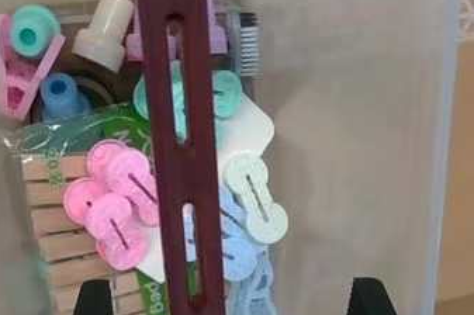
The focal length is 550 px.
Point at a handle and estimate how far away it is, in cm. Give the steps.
Location: (187, 182)
Edges: (154, 159), (216, 155)
Size in the image = √((216 - 154)² + (159 - 155)²) = 62 px
Real size ≈ 1.7 cm
Depth = focal length × real size / size in the image = 550 × 1.7 / 62 = 15.1 cm
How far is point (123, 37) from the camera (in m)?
0.29
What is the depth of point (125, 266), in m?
0.30
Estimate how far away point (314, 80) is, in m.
0.33
